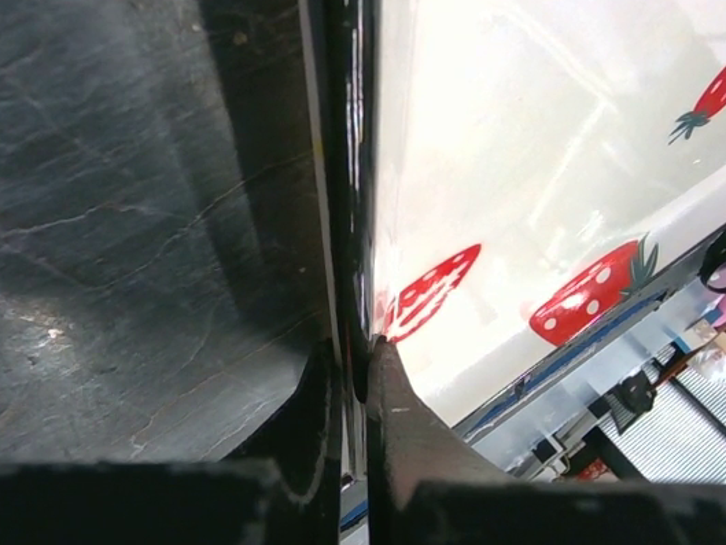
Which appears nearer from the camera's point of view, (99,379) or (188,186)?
(188,186)

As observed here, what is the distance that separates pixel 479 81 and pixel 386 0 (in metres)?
0.032

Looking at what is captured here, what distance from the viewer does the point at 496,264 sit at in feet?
0.586

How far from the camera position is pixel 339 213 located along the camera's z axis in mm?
102

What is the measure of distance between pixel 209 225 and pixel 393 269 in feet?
0.180

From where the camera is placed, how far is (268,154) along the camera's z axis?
87 millimetres

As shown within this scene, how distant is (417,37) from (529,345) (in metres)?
0.223

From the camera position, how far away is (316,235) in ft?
0.365

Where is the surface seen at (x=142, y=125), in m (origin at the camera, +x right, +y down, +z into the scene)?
(-0.026, -0.017, 0.071)

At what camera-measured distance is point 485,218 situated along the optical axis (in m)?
0.149

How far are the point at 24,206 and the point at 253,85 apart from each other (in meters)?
0.031

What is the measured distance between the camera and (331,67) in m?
0.080

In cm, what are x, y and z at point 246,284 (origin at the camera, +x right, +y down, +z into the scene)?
(-2.1, 0.2, 10.9)

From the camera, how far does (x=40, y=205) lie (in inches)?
2.77

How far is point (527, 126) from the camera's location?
12.7 centimetres

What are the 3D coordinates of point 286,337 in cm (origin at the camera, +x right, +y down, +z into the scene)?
(-1.7, 1.5, 13.4)

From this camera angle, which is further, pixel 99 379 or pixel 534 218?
pixel 534 218

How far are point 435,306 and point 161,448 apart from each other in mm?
82

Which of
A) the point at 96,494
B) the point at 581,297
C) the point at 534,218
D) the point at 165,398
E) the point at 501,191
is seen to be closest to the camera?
the point at 96,494

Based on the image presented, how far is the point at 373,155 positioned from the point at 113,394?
0.064 meters

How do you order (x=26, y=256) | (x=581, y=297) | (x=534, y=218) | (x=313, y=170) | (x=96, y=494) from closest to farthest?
(x=96, y=494) < (x=26, y=256) < (x=313, y=170) < (x=534, y=218) < (x=581, y=297)

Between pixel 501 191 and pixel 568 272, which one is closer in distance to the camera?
pixel 501 191

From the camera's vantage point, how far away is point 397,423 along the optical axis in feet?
0.301
